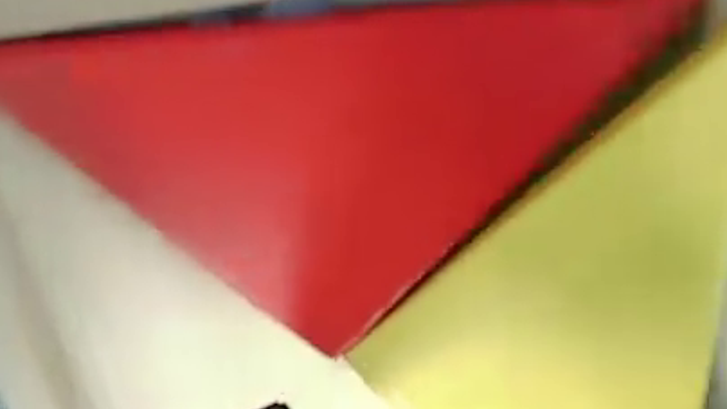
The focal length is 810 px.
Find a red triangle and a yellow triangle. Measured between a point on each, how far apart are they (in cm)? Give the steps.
Red triangle: pixel (317, 154), depth ~ 10.5 cm
Yellow triangle: pixel (547, 359), depth ~ 11.1 cm
Difference in the image plane ~ 4.1 cm
Depth difference = 11.1 - 10.5 = 0.6 cm
Total distance = sqrt(difference in the image plane**2 + depth difference**2) = sqrt(4.1**2 + 0.6**2) = 4.1 cm
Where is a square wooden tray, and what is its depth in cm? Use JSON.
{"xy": [121, 352], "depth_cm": 13.7}
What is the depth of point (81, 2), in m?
0.10
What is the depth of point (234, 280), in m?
0.12
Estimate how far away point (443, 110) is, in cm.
10.0
